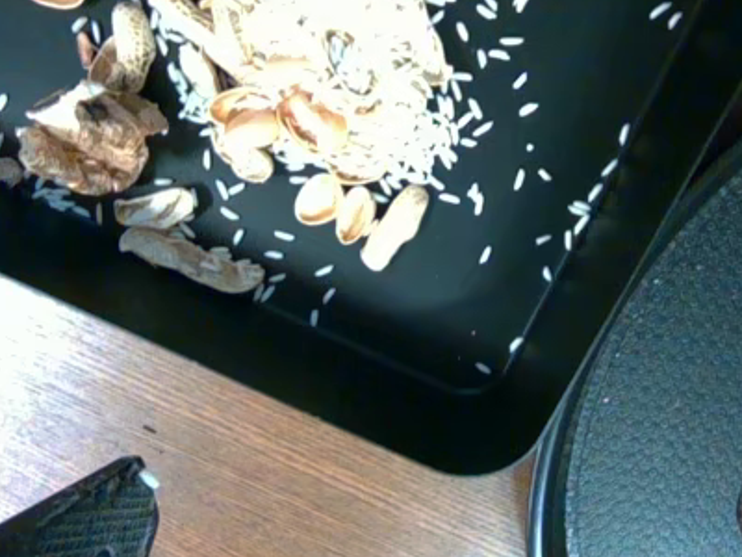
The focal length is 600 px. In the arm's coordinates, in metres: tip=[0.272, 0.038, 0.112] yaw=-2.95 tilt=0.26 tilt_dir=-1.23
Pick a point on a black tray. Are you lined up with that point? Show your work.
Black tray: pixel (633, 65)
Going straight down, the gripper lands at: (463, 302)
Error right in the image ≈ 0.054 m
Error up in the image ≈ 0.079 m
Image right, in the arm's axes = (cos(yaw), sin(yaw)) = (cos(-2.95), sin(-2.95)) = (-0.982, -0.190)
Image up, in the arm's axes = (-sin(yaw), cos(yaw)) = (0.190, -0.982)
Move = error right * image right + error up * image up = 0.054 * (-0.982, -0.190) + 0.079 * (0.190, -0.982) = (-0.038, -0.088) m
Goal = tip + move = (0.272, 0.038) + (-0.038, -0.088) = (0.234, -0.050) m
Length of the move = sqrt((-0.038)^2 + (-0.088)^2) = 0.096 m
Lined up (within 0.02 m)? 0.096 >= 0.02, so no
